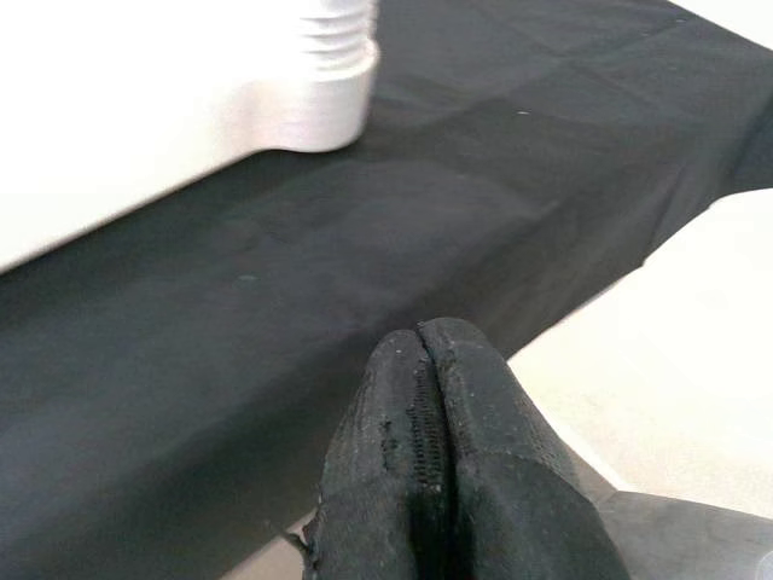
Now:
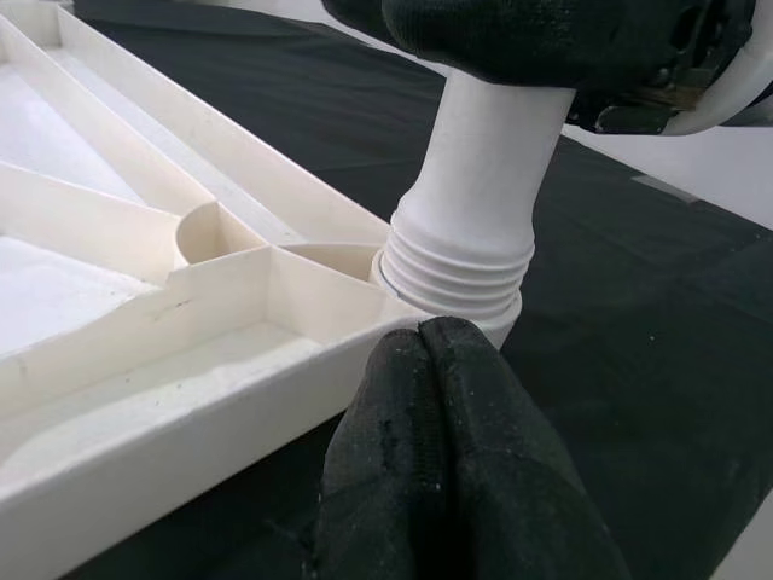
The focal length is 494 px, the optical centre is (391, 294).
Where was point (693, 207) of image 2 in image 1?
out of view
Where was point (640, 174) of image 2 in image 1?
out of view
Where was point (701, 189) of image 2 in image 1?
out of view
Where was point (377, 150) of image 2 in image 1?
out of view
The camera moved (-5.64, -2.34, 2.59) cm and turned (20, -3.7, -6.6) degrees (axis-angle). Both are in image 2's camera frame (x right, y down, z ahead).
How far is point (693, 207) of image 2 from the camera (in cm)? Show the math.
Match in image 1: out of view, so can't triangulate
Depth by eye: about 50.5 cm
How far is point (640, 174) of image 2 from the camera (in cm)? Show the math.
Match in image 1: out of view, so can't triangulate
Depth by eye: about 54.7 cm
